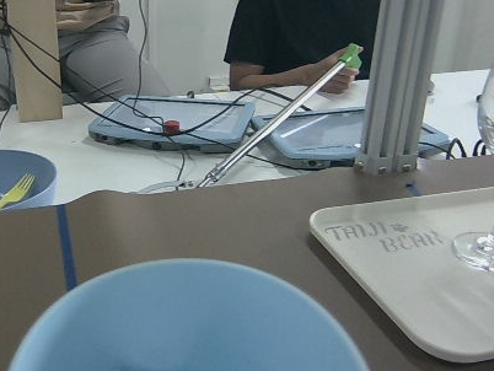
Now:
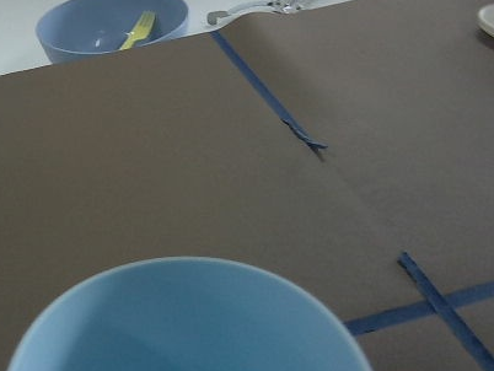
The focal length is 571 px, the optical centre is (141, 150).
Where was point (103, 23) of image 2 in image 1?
out of view
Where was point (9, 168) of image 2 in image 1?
out of view
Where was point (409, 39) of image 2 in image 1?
[241, 235]
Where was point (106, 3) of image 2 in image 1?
out of view
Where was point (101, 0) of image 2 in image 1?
out of view
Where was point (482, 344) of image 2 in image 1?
out of view
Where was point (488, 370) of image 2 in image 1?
out of view
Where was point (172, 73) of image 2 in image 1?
out of view
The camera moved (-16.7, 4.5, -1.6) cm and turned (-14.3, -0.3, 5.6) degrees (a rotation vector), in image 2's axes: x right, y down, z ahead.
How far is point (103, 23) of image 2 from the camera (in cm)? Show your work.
In image 1: out of view, so can't triangulate
Depth ≈ 79.5 cm
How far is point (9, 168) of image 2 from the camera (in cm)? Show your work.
In image 1: out of view, so can't triangulate
Depth ≈ 49.0 cm
